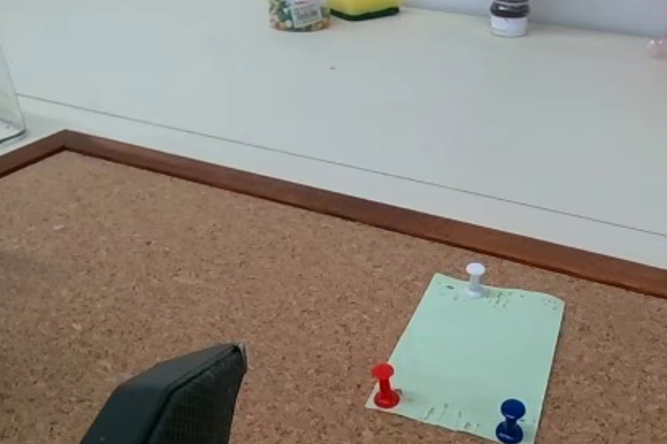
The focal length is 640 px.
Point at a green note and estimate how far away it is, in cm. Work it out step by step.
Position in the image: (480, 356)
Edge pixels: (405, 330), (551, 370)
Span in pixels = √((551 − 405)² + (370 − 330)²) = 151 px
Actual span ≈ 5.0 cm
Distance from the camera = focal length × actual span ÷ span in pixels = 640 × 5.0 ÷ 151 = 21.2 cm
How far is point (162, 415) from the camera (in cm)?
7.1
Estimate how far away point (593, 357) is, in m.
0.21
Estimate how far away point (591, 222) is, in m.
0.31
